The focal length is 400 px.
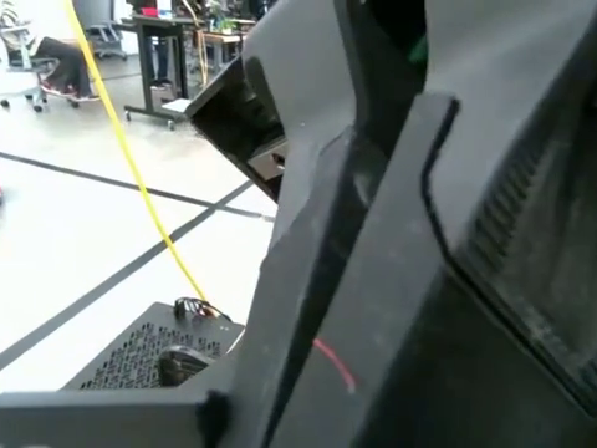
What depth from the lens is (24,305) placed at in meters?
1.67

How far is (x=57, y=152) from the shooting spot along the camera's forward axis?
3.00 meters

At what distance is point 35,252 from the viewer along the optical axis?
78.35 inches

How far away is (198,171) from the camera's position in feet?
9.37

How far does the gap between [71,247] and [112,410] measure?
7.437ft

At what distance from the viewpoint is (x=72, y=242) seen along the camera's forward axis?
2078 millimetres

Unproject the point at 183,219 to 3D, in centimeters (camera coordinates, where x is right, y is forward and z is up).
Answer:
(-61.9, 226.5, 2.3)

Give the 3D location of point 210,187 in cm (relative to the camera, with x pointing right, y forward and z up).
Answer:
(-55.5, 266.1, 23.5)

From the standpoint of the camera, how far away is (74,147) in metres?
3.12

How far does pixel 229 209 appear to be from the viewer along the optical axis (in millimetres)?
2403

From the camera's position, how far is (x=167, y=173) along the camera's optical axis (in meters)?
2.78

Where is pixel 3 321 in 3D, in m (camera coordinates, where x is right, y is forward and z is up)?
(-1.093, 1.597, -0.364)

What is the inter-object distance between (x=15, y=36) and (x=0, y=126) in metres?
1.08

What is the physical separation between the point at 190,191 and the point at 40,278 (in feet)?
3.22

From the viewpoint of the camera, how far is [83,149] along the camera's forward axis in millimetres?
3081
